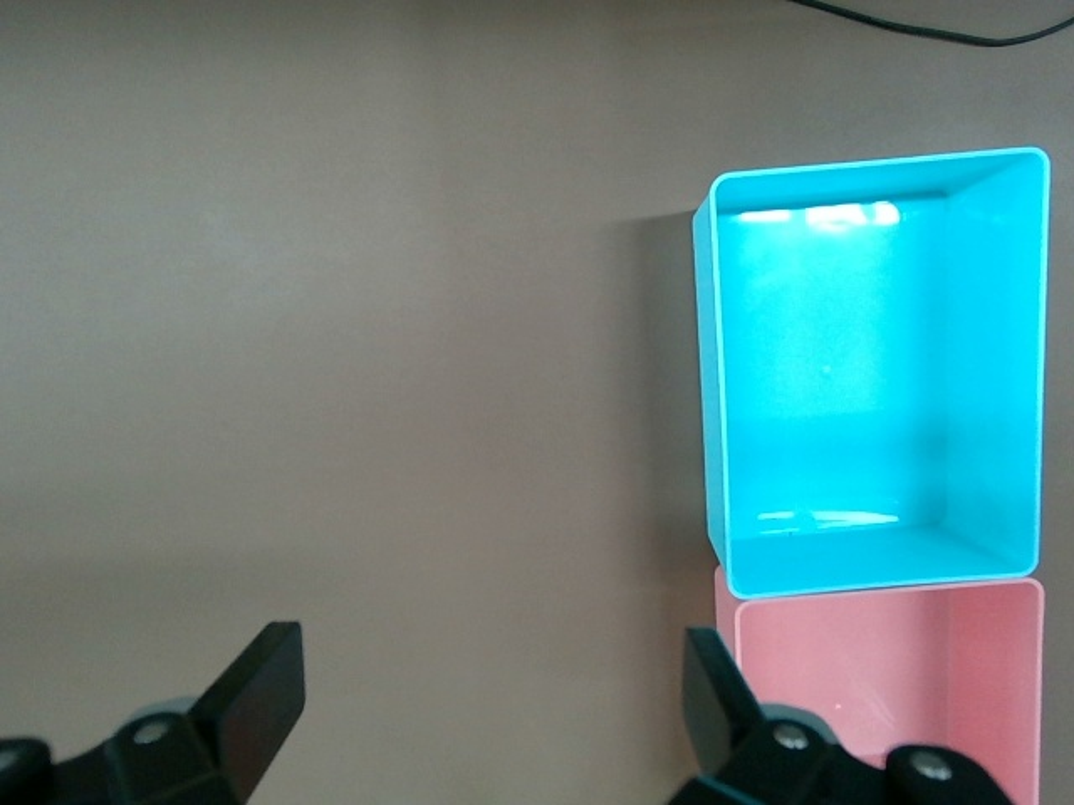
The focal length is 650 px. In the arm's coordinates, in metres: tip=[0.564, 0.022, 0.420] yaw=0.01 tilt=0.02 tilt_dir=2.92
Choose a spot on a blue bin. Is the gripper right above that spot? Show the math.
Blue bin: pixel (714, 386)
Going straight down, the gripper lands at: (535, 419)
Error right in the picture ≈ 0.143 m
Error up in the picture ≈ 0.034 m
Picture right, in the arm's axes = (cos(yaw), sin(yaw)) = (cos(0.01), sin(0.01)) = (1.000, 0.010)
Picture up, in the arm's axes = (-sin(yaw), cos(yaw)) = (-0.010, 1.000)
Move = error right × picture right + error up × picture up = 0.143 × (1.000, 0.010) + 0.034 × (-0.010, 1.000) = (0.143, 0.035) m
New position = tip + move = (0.564, 0.022) + (0.143, 0.035) = (0.707, 0.057) m
Length of the move = √(0.143² + 0.035²) = 0.147 m
Lined up (within 0.02 m)? 0.147 ≥ 0.02, so no
